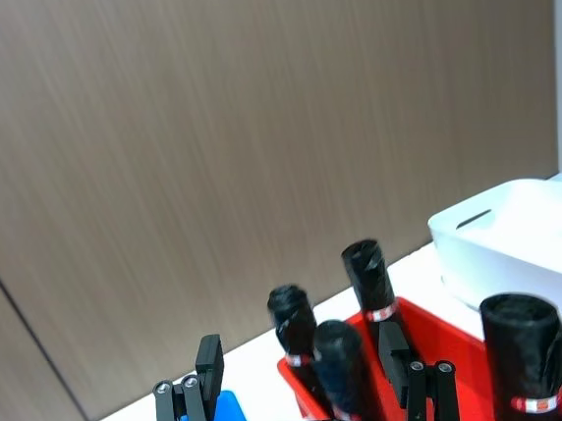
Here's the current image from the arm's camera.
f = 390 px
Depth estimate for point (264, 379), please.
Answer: 51.2 centimetres
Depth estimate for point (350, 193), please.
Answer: 62.5 centimetres
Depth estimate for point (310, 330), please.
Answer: 37.9 centimetres
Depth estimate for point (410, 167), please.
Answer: 66.6 centimetres
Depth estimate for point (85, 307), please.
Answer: 48.8 centimetres
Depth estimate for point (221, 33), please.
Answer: 49.6 centimetres
